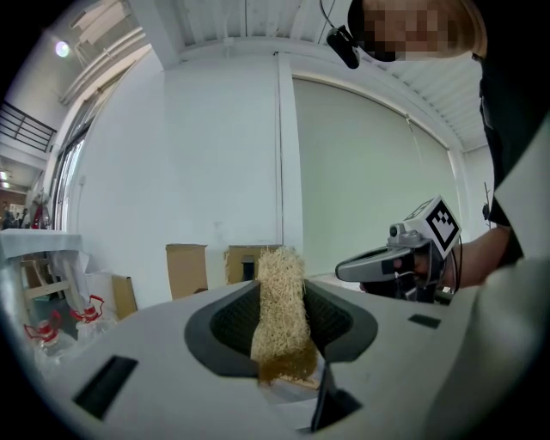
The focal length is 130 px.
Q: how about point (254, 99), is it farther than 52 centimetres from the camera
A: Yes.
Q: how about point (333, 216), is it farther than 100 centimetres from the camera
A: No.
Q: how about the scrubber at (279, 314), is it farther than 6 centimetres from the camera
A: Yes.
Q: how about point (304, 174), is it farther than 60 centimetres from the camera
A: Yes.
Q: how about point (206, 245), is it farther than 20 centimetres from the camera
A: Yes.
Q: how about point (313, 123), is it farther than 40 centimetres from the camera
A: Yes.
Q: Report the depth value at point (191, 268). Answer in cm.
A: Approx. 54.1 centimetres.
